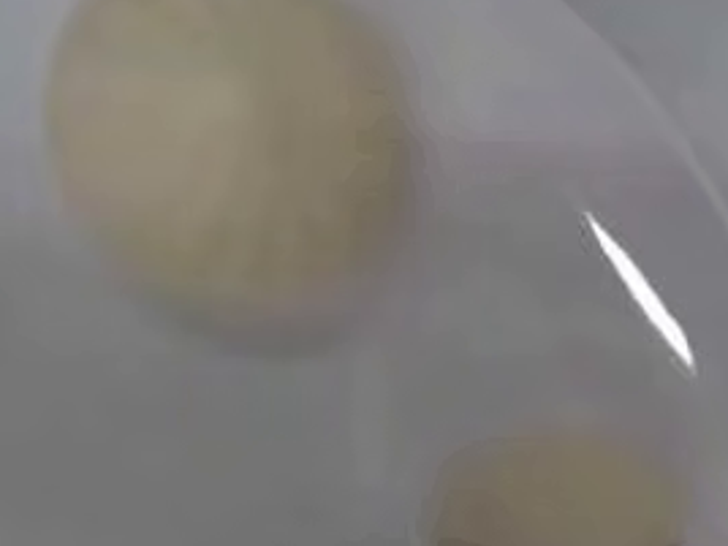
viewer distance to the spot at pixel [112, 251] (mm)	231
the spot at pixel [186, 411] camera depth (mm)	230
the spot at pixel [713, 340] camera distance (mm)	254
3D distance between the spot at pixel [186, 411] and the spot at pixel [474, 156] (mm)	100
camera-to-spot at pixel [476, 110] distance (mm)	248
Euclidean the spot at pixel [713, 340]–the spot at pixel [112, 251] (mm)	165
